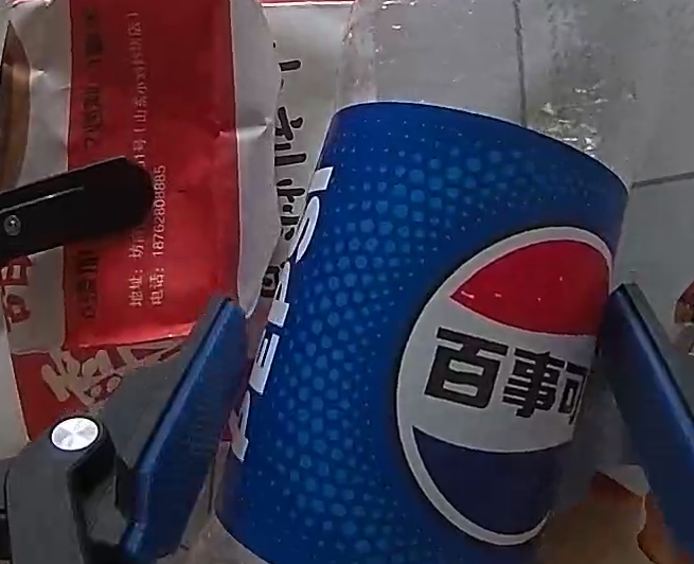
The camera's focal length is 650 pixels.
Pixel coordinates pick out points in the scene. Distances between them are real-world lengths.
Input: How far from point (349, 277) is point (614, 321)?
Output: 49 mm
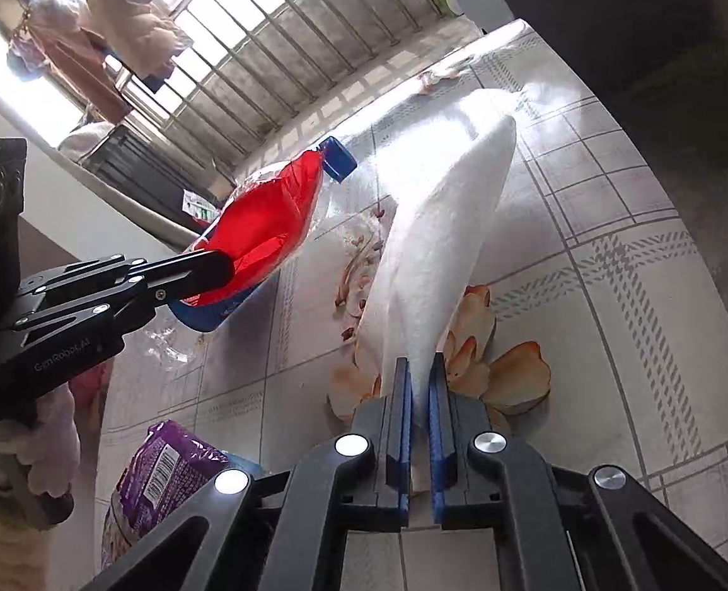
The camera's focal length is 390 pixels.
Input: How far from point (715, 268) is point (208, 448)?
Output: 718 mm
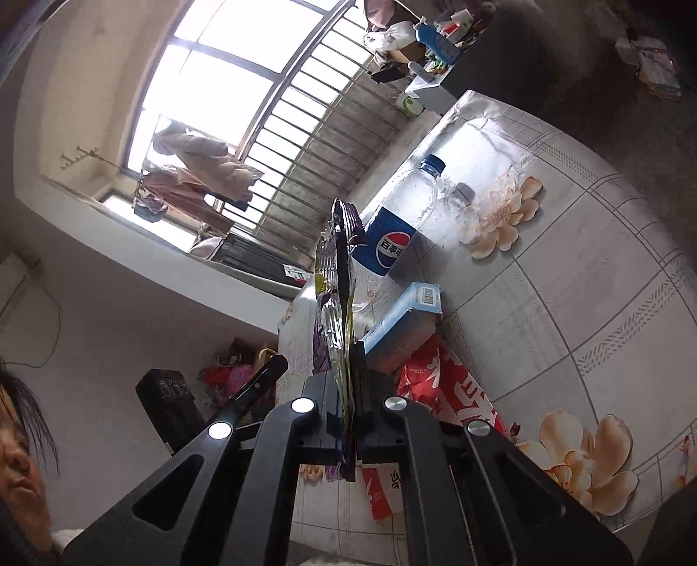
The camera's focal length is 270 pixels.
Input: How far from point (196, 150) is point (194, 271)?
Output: 868 mm
